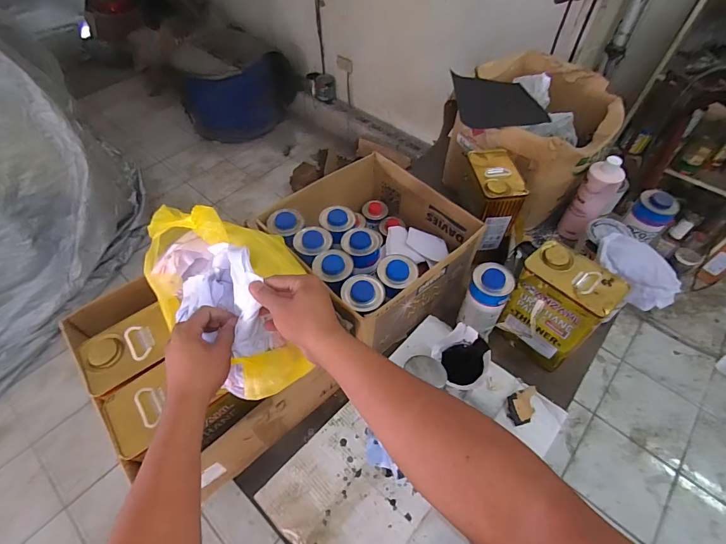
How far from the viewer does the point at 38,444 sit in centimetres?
136.2

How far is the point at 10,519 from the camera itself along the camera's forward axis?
1242mm

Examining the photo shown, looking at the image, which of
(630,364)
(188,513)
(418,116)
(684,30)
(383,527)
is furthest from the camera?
(418,116)

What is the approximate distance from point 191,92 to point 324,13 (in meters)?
0.870

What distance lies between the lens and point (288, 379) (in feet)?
1.722

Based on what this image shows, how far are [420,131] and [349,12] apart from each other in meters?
0.729

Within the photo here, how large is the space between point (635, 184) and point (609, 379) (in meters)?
0.815

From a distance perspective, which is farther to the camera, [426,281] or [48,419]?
[48,419]

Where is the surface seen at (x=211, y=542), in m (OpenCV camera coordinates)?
(-0.479, 0.852, 1.183)

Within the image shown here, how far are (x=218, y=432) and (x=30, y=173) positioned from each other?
141.7 cm

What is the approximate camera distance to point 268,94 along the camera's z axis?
2.382m

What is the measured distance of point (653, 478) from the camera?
1.338 metres

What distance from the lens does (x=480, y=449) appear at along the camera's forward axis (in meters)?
0.305

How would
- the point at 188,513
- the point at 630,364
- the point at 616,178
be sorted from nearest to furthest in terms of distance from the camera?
the point at 188,513
the point at 616,178
the point at 630,364

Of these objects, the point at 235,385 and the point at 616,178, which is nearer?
the point at 235,385

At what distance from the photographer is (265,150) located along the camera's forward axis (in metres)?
2.445

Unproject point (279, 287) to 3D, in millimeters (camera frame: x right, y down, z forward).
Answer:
(-101, 19, 451)

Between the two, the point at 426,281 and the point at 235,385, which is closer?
the point at 235,385

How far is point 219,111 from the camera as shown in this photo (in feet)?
7.553

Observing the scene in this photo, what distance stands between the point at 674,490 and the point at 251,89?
2.794 m

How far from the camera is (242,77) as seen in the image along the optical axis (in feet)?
7.362

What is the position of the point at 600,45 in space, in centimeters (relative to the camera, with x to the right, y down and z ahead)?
(83.7, -80.0, 132.5)

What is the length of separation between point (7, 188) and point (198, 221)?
4.424ft
